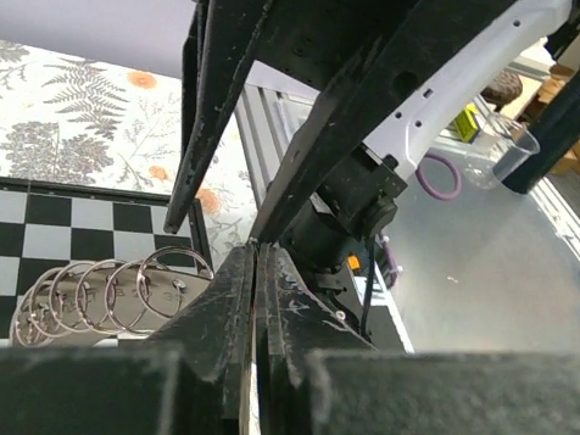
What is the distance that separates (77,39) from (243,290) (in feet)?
2.17

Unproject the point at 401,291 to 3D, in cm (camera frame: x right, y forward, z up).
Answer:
(12.1, 58.1, -8.1)

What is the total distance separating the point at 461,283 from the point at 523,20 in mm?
326

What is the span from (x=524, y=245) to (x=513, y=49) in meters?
0.41

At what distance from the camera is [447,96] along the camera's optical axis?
0.42 m

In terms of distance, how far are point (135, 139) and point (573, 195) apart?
3.03 metres

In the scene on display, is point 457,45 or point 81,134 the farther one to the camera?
point 81,134

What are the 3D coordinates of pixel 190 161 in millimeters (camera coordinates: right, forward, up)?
(-30, 158, 17)

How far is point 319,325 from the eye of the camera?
0.291ft

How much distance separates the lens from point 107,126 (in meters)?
0.57

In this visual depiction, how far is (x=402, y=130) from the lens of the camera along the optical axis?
434 mm

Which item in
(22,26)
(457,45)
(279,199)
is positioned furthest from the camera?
(22,26)

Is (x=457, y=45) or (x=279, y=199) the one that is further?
(x=279, y=199)

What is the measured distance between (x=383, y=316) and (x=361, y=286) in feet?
0.12

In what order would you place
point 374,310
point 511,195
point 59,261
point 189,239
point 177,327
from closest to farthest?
point 177,327 < point 59,261 < point 189,239 < point 374,310 < point 511,195

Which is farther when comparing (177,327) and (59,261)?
(59,261)

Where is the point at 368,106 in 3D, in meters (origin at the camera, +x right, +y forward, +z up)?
(0.022, 0.150, 0.032)

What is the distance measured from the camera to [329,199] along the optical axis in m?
0.47

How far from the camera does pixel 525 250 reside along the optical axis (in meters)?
0.74

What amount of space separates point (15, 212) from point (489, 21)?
407mm

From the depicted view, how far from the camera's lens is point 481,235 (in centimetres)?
72.6

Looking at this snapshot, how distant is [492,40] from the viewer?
411mm

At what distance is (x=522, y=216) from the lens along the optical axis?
2.654 ft
